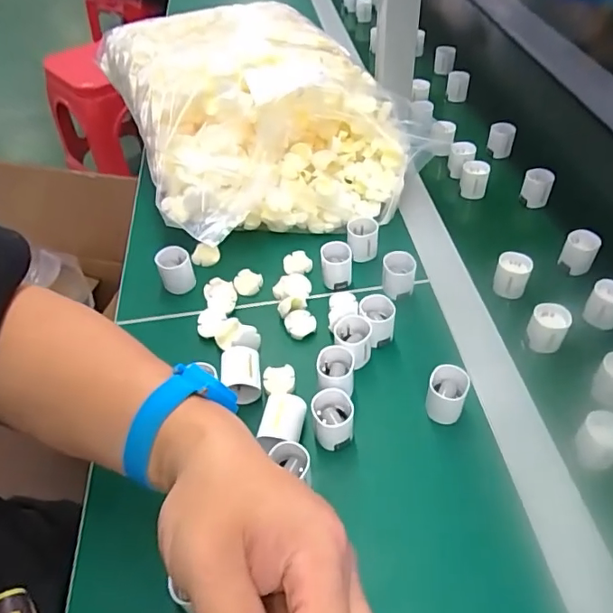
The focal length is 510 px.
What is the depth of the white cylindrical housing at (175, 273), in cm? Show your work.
Endpoints: (167, 246), (184, 294)
Actual span ≈ 4.8 cm
Apparent span = sqrt((184 - 167)^2 + (294 - 246)^2) = 51 px
Depth = focal length * actual span / apparent span = 510 * 4.8 / 51 = 48.0 cm
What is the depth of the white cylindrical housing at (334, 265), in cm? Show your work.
Endpoints: (335, 240), (339, 290)
Actual span ≈ 4.7 cm
Apparent span = sqrt((339 - 335)^2 + (290 - 240)^2) = 50 px
Depth = focal length * actual span / apparent span = 510 * 4.7 / 50 = 47.9 cm
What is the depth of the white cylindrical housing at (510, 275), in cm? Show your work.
Endpoints: (519, 252), (506, 299)
Actual span ≈ 4.6 cm
Apparent span = sqrt((519 - 506)^2 + (299 - 252)^2) = 49 px
Depth = focal length * actual span / apparent span = 510 * 4.6 / 49 = 47.9 cm
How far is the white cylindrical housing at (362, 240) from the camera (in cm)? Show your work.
Endpoints: (362, 216), (362, 263)
Actual span ≈ 4.6 cm
Apparent span = 263 - 216 = 47 px
Depth = focal length * actual span / apparent span = 510 * 4.6 / 47 = 49.9 cm
